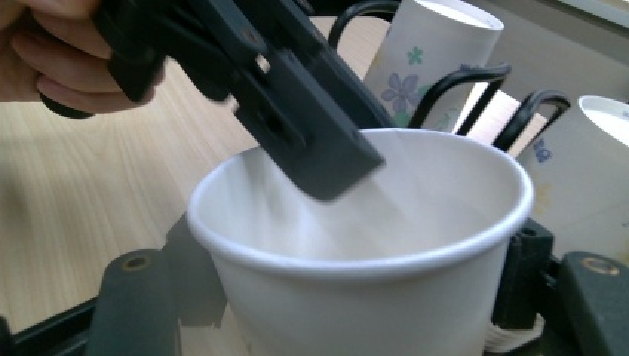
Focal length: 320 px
### Is the surface at (411, 48) more in the foreground than the surface at (160, 95)? Answer yes or no.
Yes.

### Is the surface at (528, 58) more in the foreground than the surface at (373, 126)? Answer yes or no.
No.

### Is the surface at (230, 73) more in the foreground than the surface at (505, 57)? Answer yes or no.
Yes.

### What's the distance to the surface at (316, 235) from the camera position (centimeters)? Round it. Just the number.
9

